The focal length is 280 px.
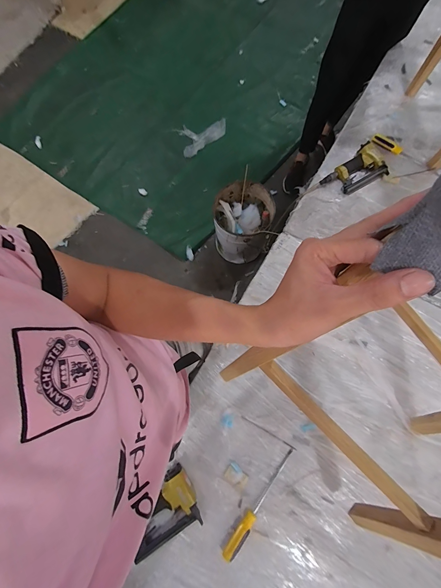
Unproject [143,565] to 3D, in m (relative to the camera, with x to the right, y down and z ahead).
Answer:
(-0.187, 0.663, 0.675)

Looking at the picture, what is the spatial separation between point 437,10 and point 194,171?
1381mm

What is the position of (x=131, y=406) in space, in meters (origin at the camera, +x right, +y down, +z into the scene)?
(-0.096, 0.121, 0.297)

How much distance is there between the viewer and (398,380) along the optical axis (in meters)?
0.78

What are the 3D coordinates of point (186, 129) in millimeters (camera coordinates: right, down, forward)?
(-216, -1056, 1778)

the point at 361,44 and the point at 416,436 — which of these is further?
the point at 361,44

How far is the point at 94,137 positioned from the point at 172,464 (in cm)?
193.9

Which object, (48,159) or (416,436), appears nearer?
(416,436)

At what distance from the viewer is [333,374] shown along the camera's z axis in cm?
79.4

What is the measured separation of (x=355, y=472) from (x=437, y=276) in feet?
2.47

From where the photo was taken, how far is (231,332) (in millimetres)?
262

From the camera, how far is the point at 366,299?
18.9 centimetres

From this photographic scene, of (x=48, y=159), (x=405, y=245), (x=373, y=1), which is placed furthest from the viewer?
(x=48, y=159)

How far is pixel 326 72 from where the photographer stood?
125.4cm

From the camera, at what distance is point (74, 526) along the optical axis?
0.19 m

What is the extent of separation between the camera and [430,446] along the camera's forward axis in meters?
0.73

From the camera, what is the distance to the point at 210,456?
0.74 meters

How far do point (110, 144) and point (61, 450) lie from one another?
2003mm

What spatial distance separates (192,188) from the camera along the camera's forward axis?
1695 millimetres

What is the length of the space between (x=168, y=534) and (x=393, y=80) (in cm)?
173.0

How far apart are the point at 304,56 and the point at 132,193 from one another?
1622 millimetres

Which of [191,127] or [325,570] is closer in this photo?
[325,570]

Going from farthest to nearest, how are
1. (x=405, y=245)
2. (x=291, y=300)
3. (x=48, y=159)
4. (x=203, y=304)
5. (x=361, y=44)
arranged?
(x=48, y=159), (x=361, y=44), (x=203, y=304), (x=291, y=300), (x=405, y=245)
